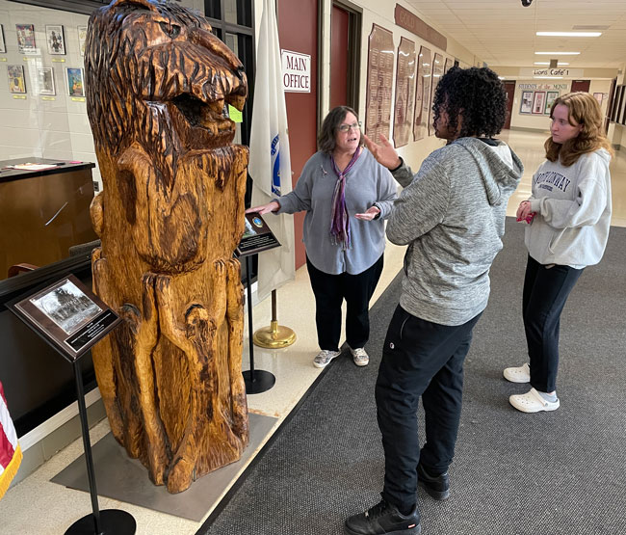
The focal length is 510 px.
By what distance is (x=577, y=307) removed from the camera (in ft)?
13.0

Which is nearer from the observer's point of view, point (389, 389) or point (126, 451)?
point (389, 389)

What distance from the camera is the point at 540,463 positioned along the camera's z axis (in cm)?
224

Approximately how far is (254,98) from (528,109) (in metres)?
24.8

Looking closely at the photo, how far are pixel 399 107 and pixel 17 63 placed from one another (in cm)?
569

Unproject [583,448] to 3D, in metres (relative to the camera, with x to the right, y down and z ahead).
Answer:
(1.23, 0.83, 2.34)

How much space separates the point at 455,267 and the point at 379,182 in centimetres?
118

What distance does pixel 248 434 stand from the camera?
2.30 m

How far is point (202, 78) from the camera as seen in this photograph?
1.64 meters

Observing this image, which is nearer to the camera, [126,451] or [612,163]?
[126,451]

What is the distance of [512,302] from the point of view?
400 cm

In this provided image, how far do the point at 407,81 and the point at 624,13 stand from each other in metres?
2.88

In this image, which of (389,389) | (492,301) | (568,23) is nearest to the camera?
(389,389)

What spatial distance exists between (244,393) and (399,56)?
19.2ft

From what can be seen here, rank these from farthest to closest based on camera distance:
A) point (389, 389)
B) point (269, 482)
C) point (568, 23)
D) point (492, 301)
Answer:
point (568, 23) → point (492, 301) → point (269, 482) → point (389, 389)

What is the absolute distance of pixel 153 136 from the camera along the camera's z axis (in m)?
1.65

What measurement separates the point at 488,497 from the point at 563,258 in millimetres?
1085

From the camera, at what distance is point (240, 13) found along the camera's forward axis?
10.9ft

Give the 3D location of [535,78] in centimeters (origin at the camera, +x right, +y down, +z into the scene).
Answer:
(940, -796, 2159)

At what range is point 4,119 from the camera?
7.71 ft

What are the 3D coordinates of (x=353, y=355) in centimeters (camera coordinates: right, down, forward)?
(24, 51, 300)

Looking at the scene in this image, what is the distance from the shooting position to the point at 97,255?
2.01 m

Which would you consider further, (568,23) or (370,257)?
(568,23)
